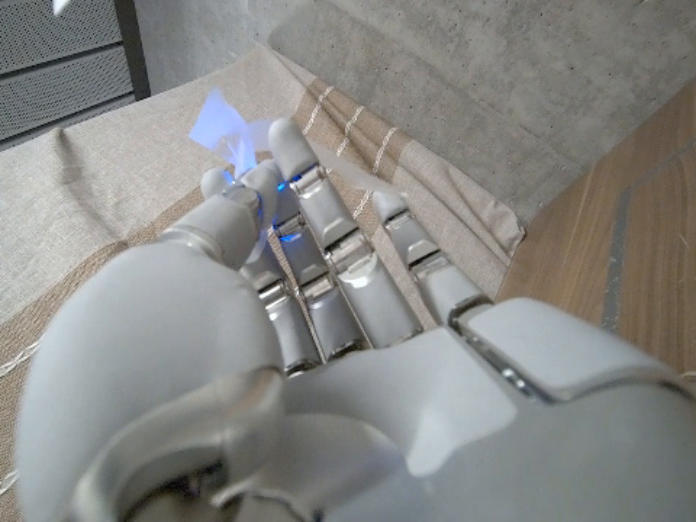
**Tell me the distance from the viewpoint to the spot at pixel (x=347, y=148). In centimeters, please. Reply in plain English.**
The spot at pixel (x=347, y=148) is at a depth of 78.9 cm.

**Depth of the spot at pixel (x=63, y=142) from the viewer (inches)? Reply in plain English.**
The distance between the lens and the spot at pixel (x=63, y=142) is 20.6 in.

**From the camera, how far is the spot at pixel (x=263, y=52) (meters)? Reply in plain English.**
The spot at pixel (x=263, y=52) has a depth from the camera of 0.915 m.

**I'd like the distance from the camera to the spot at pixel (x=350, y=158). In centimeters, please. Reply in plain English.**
The depth of the spot at pixel (x=350, y=158) is 77.6 cm.

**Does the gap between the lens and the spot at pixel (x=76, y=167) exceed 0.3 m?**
yes

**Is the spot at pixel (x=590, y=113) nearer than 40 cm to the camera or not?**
no

